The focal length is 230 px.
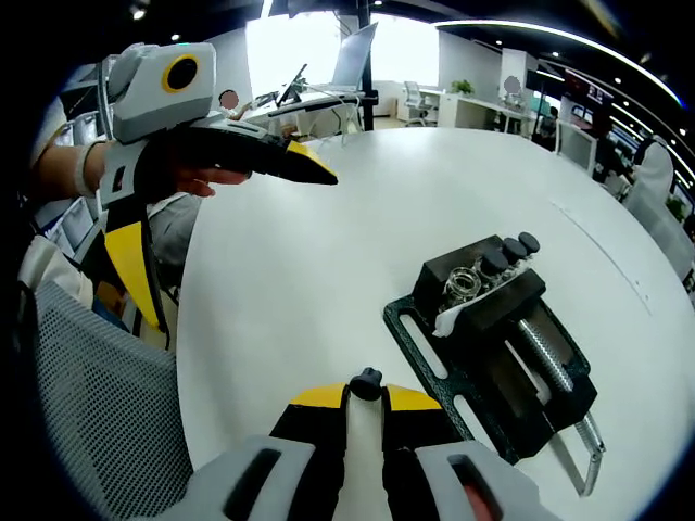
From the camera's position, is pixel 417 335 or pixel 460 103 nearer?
pixel 417 335

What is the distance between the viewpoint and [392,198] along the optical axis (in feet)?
0.91

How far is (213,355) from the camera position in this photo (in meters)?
0.15

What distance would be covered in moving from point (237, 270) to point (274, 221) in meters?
0.08

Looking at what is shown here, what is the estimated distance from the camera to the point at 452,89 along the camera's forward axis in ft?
8.93

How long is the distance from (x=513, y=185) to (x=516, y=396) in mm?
367

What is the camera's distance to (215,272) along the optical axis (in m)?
0.20

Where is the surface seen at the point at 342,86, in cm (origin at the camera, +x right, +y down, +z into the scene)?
(-5.2, -62.3, 57.2)

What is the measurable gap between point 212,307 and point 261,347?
0.227 feet

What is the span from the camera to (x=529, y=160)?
44.2 centimetres

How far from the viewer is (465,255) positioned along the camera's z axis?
14.6cm

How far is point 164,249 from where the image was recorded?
0.67m

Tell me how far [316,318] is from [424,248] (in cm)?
11.9

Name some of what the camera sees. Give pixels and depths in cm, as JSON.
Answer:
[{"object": "small dark stopper", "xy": [366, 380], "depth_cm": 11.8}]

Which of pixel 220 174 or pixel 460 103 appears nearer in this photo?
pixel 220 174

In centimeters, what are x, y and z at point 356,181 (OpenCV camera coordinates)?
(-0.2, -13.3, 31.3)

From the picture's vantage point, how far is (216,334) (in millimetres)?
159

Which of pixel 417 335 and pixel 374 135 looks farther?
pixel 374 135
